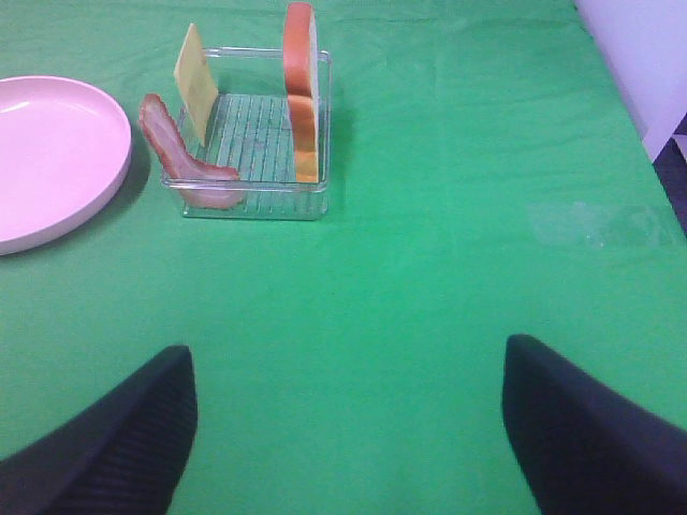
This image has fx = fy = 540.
the surface at <110, 112> depth estimate (mm): 504
camera-to-surface at <439, 216> distance (mm): 468
estimated depth of the surface at <220, 473> (mm): 331
the surface at <388, 379> vs the surface at <179, 132> nearer: surface at <388, 379>
the surface at <220, 473> / the surface at <519, 173> distance (mm): 359
distance from camera to the surface at <524, 141> (mm): 532
the surface at <519, 173> range from camera (mm): 504
point-to-point distance the surface at <110, 112>–the surface at <439, 216> (mm): 319
